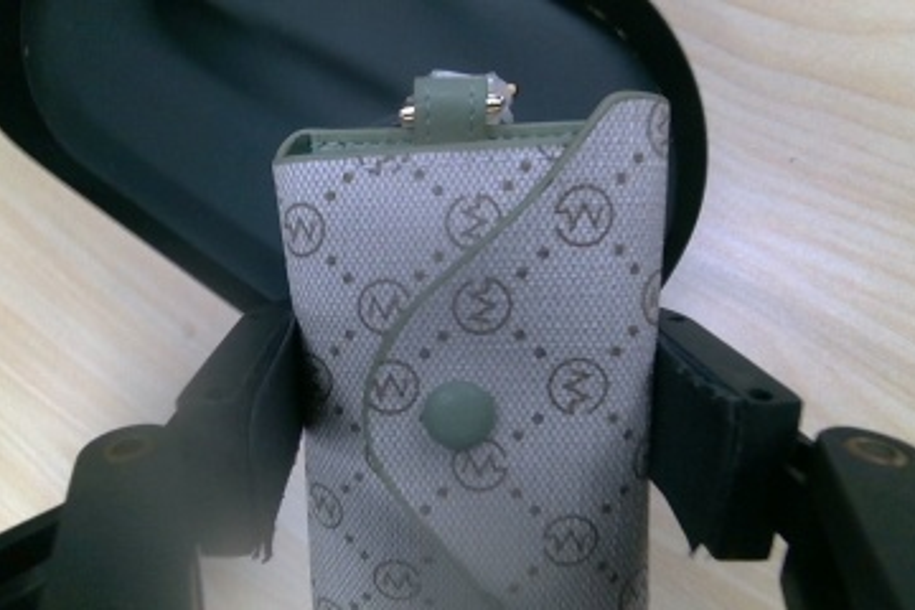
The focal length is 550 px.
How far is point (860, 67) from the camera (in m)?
0.170
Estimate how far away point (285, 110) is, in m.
0.214
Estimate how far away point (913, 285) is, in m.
0.168
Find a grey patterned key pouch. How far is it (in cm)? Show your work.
Position in the image: (474, 227)
Endpoints: (306, 343), (654, 343)
Size in the image = 654 - 306 = 348 px
Physical size ≈ 5.1 cm
Depth = focal length × physical size / size in the image = 550 × 5.1 / 348 = 8.1 cm
